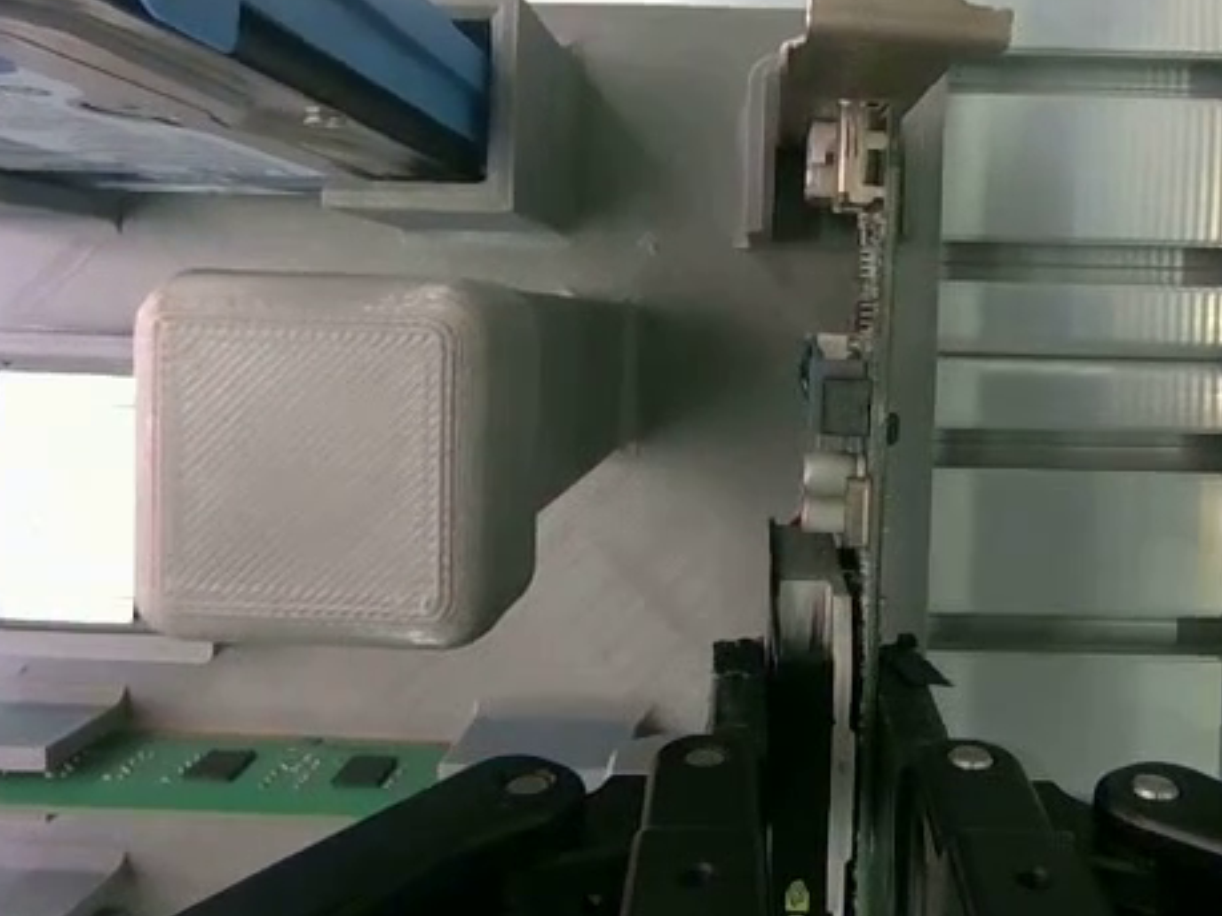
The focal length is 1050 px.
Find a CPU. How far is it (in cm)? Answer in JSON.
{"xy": [41, 504], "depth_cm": 20.2}
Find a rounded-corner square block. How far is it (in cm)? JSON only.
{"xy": [320, 461], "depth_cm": 7.6}
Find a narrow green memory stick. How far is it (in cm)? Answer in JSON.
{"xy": [161, 770], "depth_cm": 20.4}
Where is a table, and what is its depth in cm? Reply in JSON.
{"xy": [1119, 235], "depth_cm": 21.9}
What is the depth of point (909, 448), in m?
0.217
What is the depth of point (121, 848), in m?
0.216
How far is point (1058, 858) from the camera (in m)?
0.084
